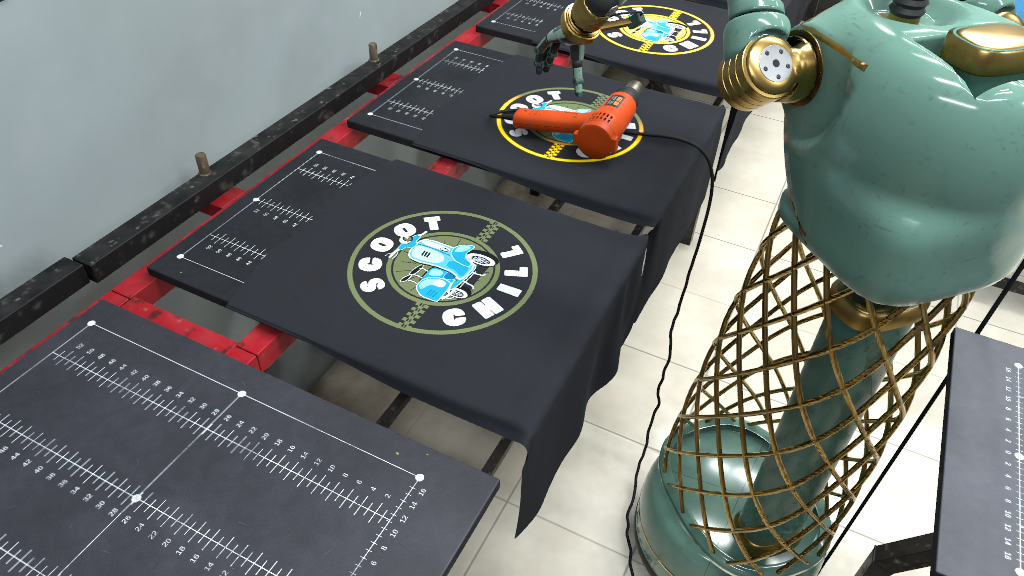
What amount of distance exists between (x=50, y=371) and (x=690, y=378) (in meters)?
1.57

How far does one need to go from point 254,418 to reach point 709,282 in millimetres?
1751

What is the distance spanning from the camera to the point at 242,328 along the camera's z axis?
1668 millimetres

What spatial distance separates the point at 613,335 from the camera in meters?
1.25

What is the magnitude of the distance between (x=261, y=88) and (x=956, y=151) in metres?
1.19

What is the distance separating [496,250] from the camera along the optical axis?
4.018ft

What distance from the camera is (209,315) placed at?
1554 millimetres

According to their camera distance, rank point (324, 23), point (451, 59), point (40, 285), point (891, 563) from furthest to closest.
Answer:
point (451, 59)
point (324, 23)
point (891, 563)
point (40, 285)

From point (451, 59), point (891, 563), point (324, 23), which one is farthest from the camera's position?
point (451, 59)

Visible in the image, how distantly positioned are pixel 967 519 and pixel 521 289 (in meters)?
0.65

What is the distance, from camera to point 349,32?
1665 mm

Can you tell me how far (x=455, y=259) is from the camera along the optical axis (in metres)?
1.20

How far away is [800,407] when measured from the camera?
1.15m

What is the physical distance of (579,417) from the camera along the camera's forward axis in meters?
1.21

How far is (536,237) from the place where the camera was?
1.25 metres

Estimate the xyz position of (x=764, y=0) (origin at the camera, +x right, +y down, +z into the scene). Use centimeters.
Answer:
(31.6, -36.0, 94.5)

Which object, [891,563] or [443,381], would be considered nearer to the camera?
[443,381]

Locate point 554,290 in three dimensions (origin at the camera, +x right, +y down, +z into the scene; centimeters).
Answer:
(6.5, 0.4, 115.8)

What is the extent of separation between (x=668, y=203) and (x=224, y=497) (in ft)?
2.84

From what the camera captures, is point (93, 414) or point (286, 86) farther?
point (286, 86)

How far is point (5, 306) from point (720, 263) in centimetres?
199.8

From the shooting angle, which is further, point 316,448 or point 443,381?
point 443,381

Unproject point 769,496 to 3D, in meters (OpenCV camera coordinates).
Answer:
(0.470, 0.381, 1.381)
